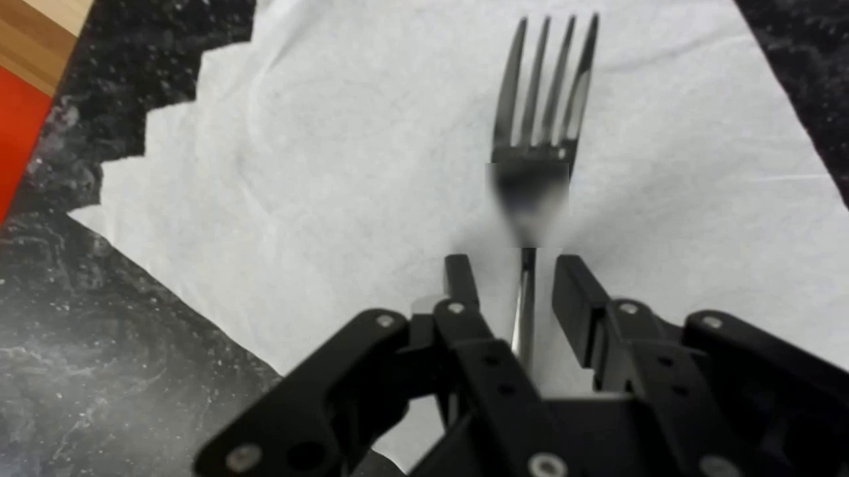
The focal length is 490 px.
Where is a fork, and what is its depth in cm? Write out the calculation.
Pixel: (532, 169)
Endpoints: (492, 178), (565, 192)
Size in the image = sqrt((565 - 492)^2 + (192 - 178)^2) = 74 px
Physical size ≈ 2.4 cm
Distance from the camera = focal length * physical size / size in the image = 490 * 2.4 / 74 = 15.9 cm
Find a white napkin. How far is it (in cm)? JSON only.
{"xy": [299, 199], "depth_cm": 16.2}
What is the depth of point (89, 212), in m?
0.165
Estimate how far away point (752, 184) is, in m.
0.155
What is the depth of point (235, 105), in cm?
14.9
